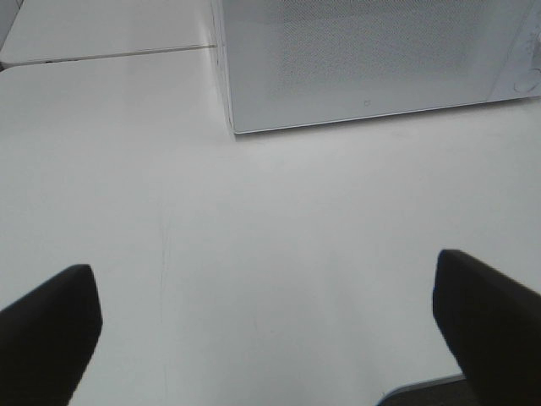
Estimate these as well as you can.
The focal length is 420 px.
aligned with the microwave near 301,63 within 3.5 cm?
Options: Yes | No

No

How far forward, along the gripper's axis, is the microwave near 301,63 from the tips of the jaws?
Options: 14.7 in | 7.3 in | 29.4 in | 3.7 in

14.7 in

